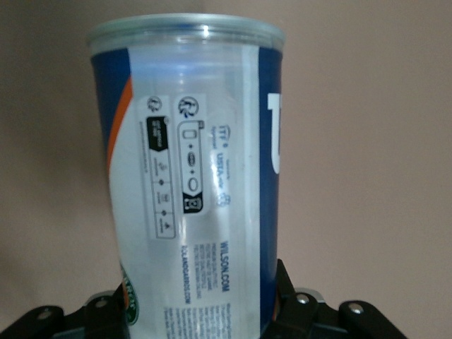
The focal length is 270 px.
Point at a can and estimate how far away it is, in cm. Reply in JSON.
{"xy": [188, 82], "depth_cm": 8.4}
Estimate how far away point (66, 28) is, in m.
0.164
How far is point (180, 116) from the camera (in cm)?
8.6
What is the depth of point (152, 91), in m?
0.084
